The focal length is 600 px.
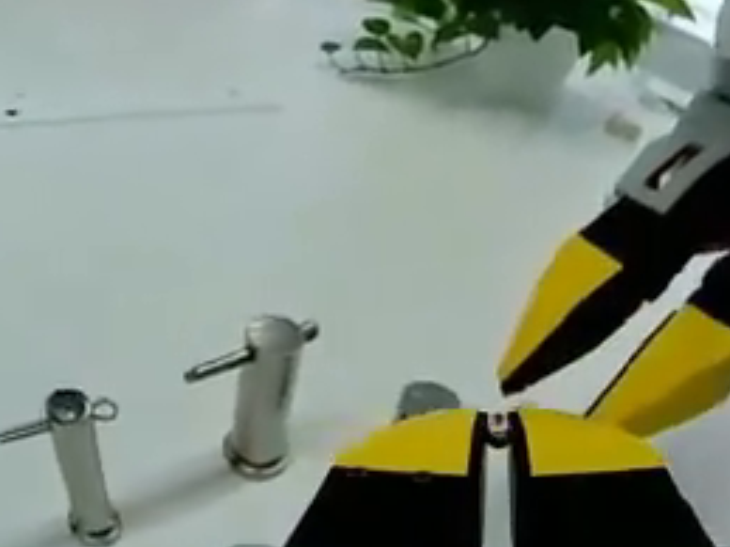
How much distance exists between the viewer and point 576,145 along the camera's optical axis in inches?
28.38

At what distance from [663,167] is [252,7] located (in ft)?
2.78

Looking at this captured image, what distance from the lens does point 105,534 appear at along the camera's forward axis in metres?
0.17

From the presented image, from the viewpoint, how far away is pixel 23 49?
480 mm

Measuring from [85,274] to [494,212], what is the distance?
32.0 cm

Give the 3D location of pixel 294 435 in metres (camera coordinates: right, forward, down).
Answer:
(-0.031, 0.241, 0.068)

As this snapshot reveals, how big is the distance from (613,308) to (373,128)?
44.2 cm

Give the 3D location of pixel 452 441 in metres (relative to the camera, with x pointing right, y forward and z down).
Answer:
(0.014, 0.100, 0.029)

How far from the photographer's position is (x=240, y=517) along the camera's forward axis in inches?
7.92

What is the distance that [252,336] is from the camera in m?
0.19

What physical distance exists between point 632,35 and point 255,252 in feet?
2.25

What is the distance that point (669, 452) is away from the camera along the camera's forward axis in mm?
275

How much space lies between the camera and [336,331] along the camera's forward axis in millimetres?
304

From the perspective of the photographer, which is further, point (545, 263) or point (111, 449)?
point (545, 263)

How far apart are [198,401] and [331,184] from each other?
0.24 metres

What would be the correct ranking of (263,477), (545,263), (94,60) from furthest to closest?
(94,60), (545,263), (263,477)

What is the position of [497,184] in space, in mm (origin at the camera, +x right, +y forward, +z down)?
(120, 528, -80)

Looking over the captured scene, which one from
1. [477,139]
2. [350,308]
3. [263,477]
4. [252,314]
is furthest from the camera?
[477,139]

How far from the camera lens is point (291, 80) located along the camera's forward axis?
2.024ft

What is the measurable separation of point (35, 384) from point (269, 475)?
0.332ft

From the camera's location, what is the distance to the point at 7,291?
250 millimetres

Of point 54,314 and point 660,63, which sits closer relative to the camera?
point 54,314

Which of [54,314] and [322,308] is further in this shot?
[322,308]
